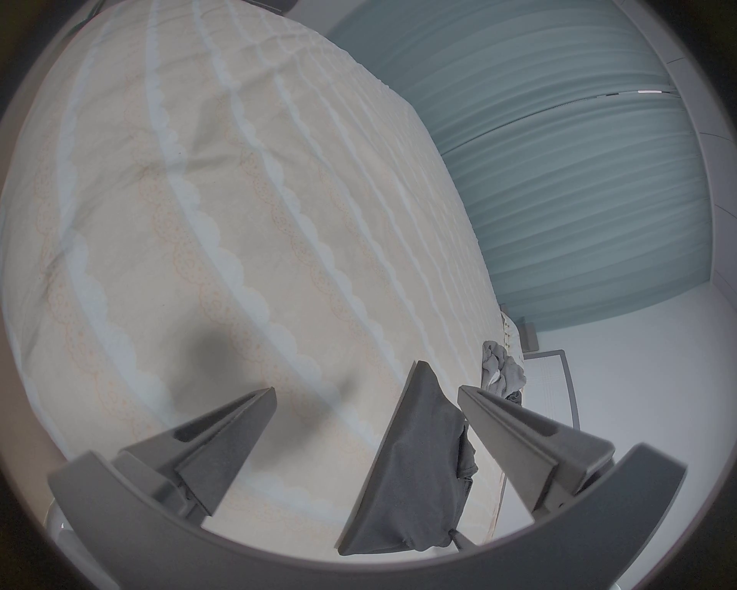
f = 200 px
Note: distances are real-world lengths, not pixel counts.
- I'm wondering how far the spot at pixel <316, 272> is from the spot at pixel <314, 269>.
- approx. 0.3 centimeters
- If I'm looking through this camera, how far away is the spot at pixel <270, 458>?
- approx. 9.5 centimeters
- How far is the spot at pixel <458, 221> from me, looking through this camera?
- approx. 71.5 centimeters
- depth of the spot at pixel <384, 370>
- approx. 19.7 centimeters
- Which one is closer to the lens, the spot at pixel <314, 269> or the spot at pixel <473, 206>, in this image?
- the spot at pixel <314, 269>
- How far is it from the spot at pixel <270, 458> over to the spot at pixel <458, 221>?
- approx. 84.3 centimeters
- Can you tell how far the spot at pixel <273, 121> is from the camera?
- approx. 14.9 centimeters
- what is distance of the spot at pixel <316, 272> to the camera
- approx. 16.0 centimeters
